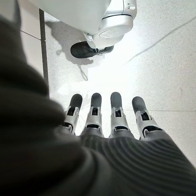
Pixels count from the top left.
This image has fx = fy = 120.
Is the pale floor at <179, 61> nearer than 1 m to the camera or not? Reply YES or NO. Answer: YES
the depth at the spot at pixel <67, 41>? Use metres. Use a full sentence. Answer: Looking through the camera, the spot at pixel <67, 41> is about 0.518 m away.
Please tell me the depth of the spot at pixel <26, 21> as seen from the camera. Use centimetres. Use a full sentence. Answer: The camera is separated from the spot at pixel <26, 21> by 36.3 cm.
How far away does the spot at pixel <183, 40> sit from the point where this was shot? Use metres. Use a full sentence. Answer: The range from the camera to the spot at pixel <183, 40> is 0.490 m.
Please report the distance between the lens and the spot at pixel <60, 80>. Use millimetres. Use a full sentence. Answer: From the viewpoint of this photo, the spot at pixel <60, 80> is 552 mm away.
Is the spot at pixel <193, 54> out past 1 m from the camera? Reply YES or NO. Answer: NO
